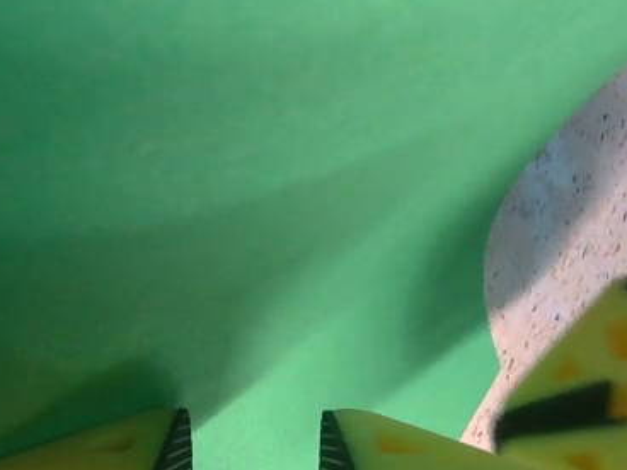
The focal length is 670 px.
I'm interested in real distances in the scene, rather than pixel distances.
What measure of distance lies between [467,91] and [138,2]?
0.072 meters

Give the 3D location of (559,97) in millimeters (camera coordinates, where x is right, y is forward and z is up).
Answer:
(57, 160, 32)

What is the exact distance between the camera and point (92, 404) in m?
0.082

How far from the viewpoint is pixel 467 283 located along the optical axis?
0.491ft

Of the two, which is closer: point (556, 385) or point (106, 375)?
point (106, 375)

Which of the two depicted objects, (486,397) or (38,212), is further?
(486,397)

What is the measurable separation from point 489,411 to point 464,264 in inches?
1.97

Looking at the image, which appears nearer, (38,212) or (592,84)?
(38,212)

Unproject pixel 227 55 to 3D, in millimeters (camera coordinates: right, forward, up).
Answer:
(-11, 81, 22)

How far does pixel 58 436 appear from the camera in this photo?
0.262 feet

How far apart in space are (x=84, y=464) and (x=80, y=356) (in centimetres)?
1.3

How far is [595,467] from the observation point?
0.364 ft

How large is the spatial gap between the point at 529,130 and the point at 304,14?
0.080 m

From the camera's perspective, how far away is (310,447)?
0.398 ft

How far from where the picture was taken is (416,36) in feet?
0.352

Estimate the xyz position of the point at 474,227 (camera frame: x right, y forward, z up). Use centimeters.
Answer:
(3.4, 14.5, 0.2)

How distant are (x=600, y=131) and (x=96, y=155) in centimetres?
15.4

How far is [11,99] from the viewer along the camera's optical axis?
6.3 centimetres

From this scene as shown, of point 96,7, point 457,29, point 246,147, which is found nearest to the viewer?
point 96,7

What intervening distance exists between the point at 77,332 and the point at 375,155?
5.5cm

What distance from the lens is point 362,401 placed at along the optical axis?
130 millimetres

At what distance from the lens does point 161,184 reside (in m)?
0.080

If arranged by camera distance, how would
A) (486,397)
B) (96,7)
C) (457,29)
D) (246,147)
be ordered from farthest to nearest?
(486,397) → (457,29) → (246,147) → (96,7)
